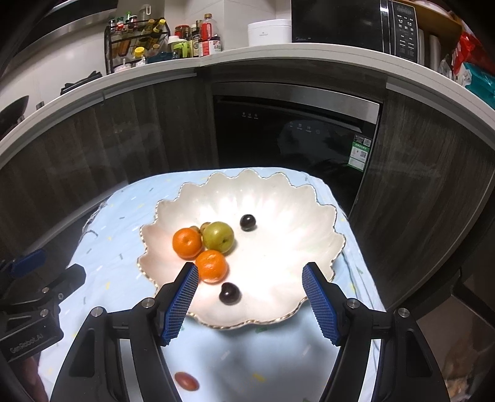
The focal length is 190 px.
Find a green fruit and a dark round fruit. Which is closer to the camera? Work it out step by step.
Green fruit: at (217, 235), depth: about 26.2 cm
Dark round fruit: at (229, 295), depth: about 21.4 cm
Comparison: 21.4 < 26.2
Answer: dark round fruit
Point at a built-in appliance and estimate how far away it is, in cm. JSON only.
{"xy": [320, 133], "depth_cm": 42.2}
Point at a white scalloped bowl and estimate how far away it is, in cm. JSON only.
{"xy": [294, 232], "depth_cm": 30.2}
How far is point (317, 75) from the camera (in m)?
0.33
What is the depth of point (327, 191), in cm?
38.4
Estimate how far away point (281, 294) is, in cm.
22.0
